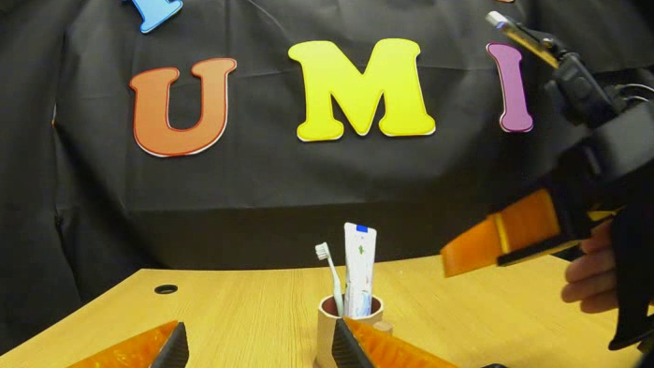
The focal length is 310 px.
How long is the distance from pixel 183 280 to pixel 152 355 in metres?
0.588

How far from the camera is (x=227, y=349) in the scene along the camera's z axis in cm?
33.2

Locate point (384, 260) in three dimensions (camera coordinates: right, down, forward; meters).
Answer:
(0.151, 0.215, 0.729)

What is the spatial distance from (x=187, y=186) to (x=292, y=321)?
0.437 metres

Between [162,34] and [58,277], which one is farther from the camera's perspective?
[162,34]

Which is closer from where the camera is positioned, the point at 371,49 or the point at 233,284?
the point at 233,284

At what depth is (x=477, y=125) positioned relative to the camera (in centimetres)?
71.8

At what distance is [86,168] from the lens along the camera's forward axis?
58.2cm

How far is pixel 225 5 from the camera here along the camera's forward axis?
684 millimetres

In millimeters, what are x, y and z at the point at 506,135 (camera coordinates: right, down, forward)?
(517, -160, 729)

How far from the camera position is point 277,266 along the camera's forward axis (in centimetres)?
69.7

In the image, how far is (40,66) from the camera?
466mm

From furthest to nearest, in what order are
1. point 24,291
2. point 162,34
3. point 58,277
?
1. point 162,34
2. point 58,277
3. point 24,291

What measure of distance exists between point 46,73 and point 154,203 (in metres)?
0.551

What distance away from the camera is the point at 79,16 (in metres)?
0.547

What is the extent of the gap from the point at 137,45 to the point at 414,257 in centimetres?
101.7

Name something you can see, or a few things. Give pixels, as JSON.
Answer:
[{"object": "cup", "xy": [327, 329]}]

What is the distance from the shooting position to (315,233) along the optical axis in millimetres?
700
